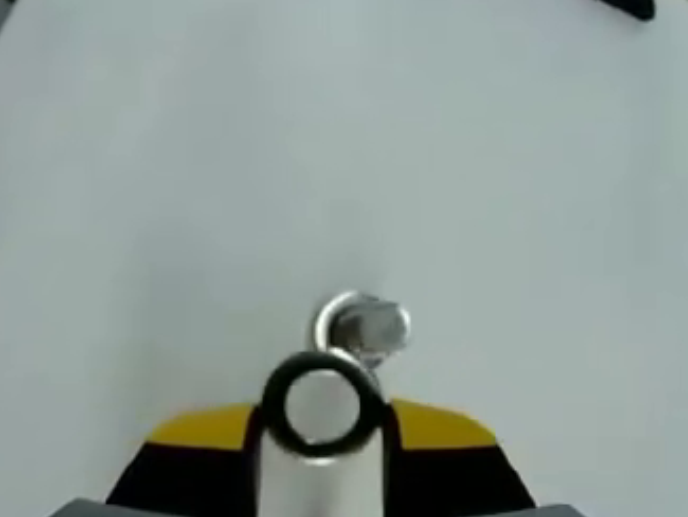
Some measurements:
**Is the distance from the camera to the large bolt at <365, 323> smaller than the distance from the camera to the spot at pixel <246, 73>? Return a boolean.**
true

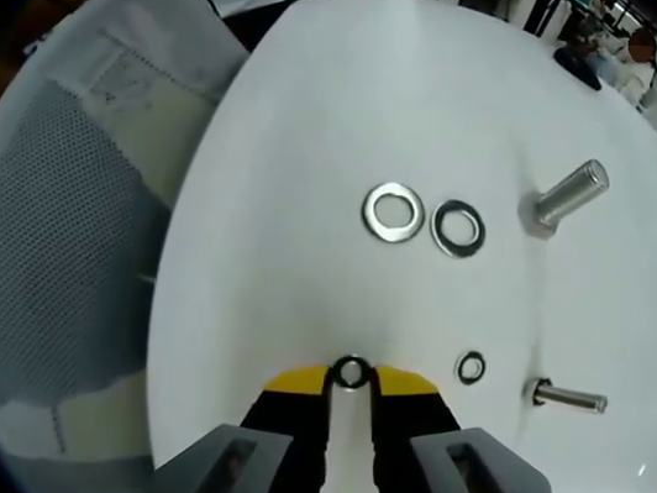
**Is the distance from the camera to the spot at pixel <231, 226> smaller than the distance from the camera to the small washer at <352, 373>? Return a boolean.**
false

